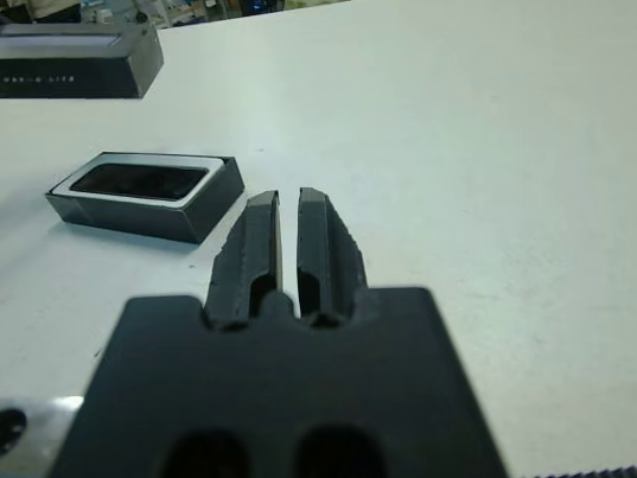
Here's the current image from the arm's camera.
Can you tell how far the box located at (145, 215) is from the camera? 17.5 centimetres
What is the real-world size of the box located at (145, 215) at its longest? 10.7 centimetres
